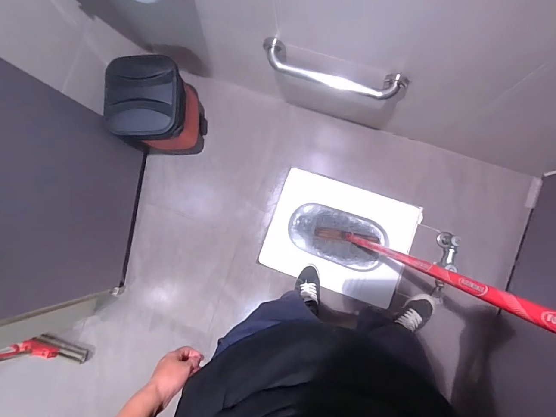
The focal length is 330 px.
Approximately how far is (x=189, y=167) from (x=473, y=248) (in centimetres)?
118.8

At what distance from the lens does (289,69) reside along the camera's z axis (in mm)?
943

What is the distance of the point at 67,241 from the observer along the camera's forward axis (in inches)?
44.09

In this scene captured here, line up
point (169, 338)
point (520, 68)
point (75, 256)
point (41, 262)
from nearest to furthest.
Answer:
1. point (520, 68)
2. point (41, 262)
3. point (75, 256)
4. point (169, 338)

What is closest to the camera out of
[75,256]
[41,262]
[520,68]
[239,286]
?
[520,68]

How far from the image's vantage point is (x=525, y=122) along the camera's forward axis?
3.481 ft

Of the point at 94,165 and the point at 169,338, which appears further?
the point at 169,338

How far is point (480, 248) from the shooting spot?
1.267 meters

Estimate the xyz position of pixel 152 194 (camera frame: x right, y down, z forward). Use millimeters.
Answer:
(-525, -59, 1369)

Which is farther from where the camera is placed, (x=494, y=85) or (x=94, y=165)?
(x=94, y=165)

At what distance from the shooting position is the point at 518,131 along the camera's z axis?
1100 millimetres

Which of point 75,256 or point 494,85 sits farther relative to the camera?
point 75,256

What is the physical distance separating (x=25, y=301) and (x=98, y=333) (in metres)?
0.557

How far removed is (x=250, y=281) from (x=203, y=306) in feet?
0.717

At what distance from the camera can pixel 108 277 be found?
1.279 m

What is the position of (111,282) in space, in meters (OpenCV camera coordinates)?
(-0.658, 0.294, 1.292)

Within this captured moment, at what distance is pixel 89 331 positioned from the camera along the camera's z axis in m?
1.481

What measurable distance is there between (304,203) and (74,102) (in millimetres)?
885

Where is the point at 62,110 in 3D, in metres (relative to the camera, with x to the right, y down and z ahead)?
(-0.700, -0.320, 1.060)

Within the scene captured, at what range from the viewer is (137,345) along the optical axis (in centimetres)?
142.6

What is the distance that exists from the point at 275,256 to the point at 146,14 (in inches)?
39.09

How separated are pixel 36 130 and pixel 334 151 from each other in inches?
40.01

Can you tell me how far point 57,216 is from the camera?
3.542 feet
